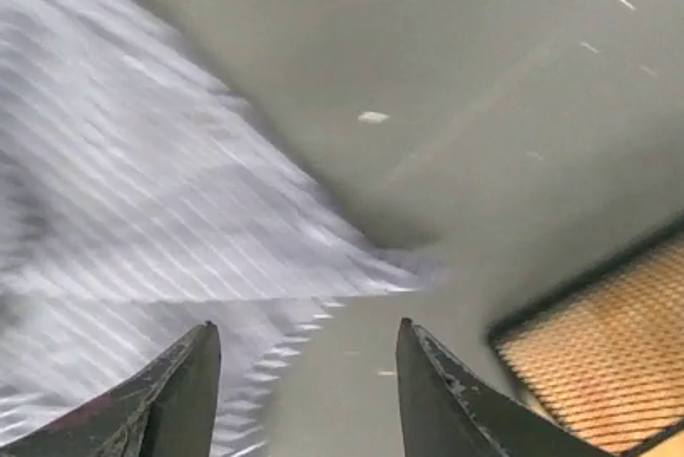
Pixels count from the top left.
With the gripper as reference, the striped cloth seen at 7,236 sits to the left.
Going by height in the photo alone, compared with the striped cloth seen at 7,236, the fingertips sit lower.
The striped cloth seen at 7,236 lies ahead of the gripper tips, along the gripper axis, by 76 millimetres.
